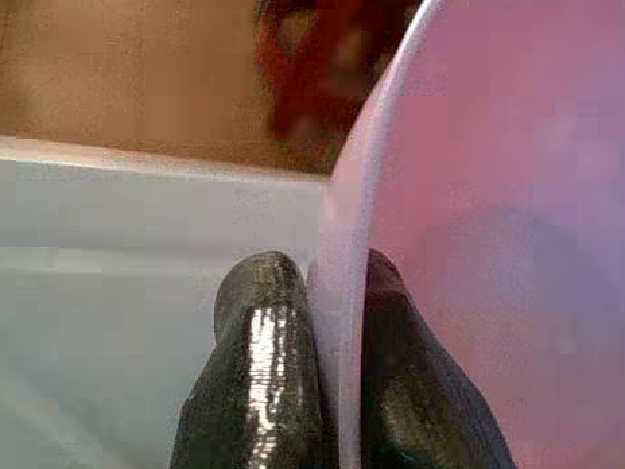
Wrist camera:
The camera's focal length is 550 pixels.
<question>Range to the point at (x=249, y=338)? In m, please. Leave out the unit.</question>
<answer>0.067</answer>
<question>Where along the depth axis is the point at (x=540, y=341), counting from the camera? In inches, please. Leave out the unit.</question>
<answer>6.0</answer>
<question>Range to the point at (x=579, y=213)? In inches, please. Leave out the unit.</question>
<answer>6.1</answer>
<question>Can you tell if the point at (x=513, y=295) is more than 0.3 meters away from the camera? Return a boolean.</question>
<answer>false</answer>
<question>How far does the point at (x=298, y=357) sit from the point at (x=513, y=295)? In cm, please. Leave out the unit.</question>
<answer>10.1</answer>
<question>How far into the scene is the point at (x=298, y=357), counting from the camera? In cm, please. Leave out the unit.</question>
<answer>6.5</answer>
